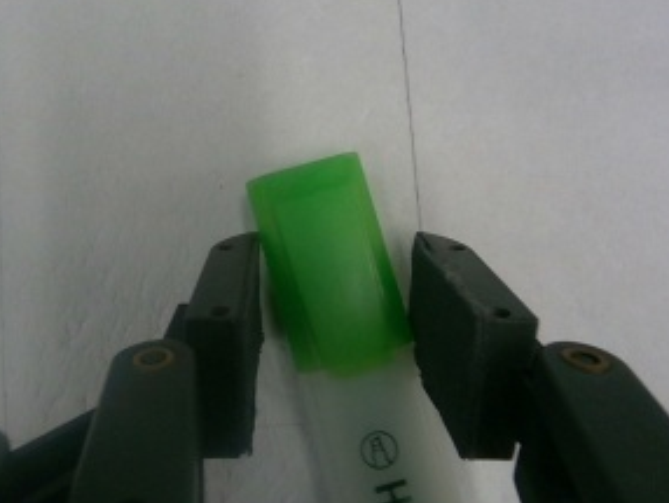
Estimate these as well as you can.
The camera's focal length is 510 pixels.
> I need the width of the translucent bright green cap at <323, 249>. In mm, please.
23 mm.
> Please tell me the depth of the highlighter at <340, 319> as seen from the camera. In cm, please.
9.6 cm.
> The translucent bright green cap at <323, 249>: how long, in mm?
41 mm.
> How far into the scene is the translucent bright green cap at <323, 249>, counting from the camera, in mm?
97 mm.
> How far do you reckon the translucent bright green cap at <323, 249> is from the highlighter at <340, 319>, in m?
0.014 m.
